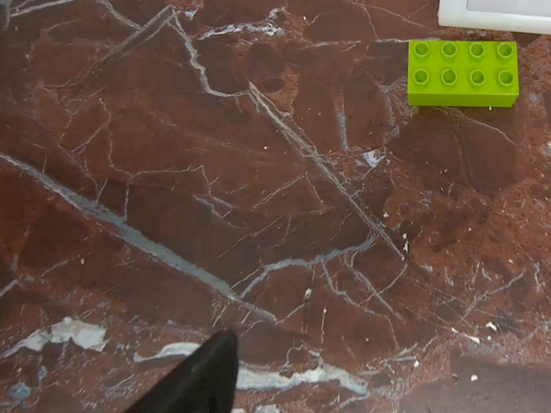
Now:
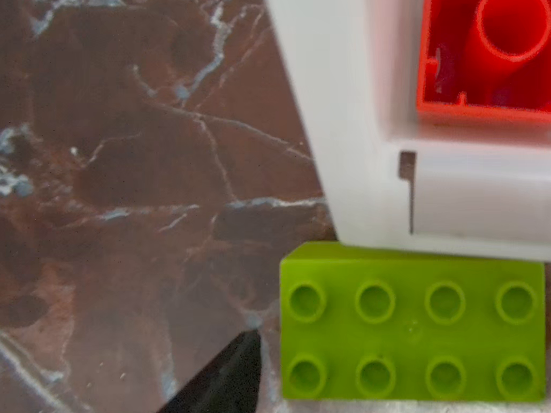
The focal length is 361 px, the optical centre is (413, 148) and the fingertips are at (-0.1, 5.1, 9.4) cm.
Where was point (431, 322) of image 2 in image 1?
[472, 56]
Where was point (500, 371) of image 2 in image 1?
[499, 74]
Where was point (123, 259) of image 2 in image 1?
[324, 63]
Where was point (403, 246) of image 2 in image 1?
[463, 17]
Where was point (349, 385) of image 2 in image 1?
[438, 80]
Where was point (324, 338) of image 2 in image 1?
[429, 63]
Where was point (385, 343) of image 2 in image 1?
[453, 64]
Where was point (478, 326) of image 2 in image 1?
[490, 58]
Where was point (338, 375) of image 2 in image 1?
[434, 76]
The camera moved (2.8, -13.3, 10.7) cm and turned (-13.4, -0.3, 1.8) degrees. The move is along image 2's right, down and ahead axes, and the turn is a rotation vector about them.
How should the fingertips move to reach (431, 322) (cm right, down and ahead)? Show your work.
Same point in image 1: (472, 56)
Lens distortion: small
With the camera's turn undone = (472, 56) rotated by (13.4, 0.3, -1.8) degrees = (475, -44)
Parallax in y = -44 - 322 = -366 px
Pixels from centre = -44 - 148 = -192 px
Depth = (focal length · move down - pixels from centre · move ahead) / parallax = (361 · (-13.3) - (-192) · 10.7) / (-366) = (-4801.3 - (-2054.4)) / (-366) = -2746.9 / (-366) = 7.5 cm
Right of the camera ≈ 0.4 cm
Down from the camera ≈ 3.4 cm
Offset = (right, down, depth) - fingertips = (0.4, 3.4, 7.5) - (-0.1, 5.1, 9.4) = (0.5, -1.7, -1.9) cm
Between the fingers? no
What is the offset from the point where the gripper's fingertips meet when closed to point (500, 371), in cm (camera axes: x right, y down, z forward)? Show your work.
Same point in image 1: (499, 74)
Lens distortion: small
With the camera's turn undone = (499, 74) rotated by (13.4, 0.3, -1.8) degrees = (504, -23)
Parallax in y = -23 - 371 = -394 px
Pixels from centre = -23 - 148 = -171 px
Depth = (focal length · move down - pixels from centre · move ahead) / parallax = (361 · (-13.3) - (-171) · 10.7) / (-394) = (-4801.3 - (-1829.7)) / (-394) = -2971.6 / (-394) = 7.5 cm
Right of the camera ≈ 1.8 cm
Down from the camera ≈ 4.4 cm
Offset = (right, down, depth) - fingertips = (1.8, 4.4, 7.5) - (-0.1, 5.1, 9.4) = (1.9, -0.7, -1.9) cm
Between the fingers? maybe
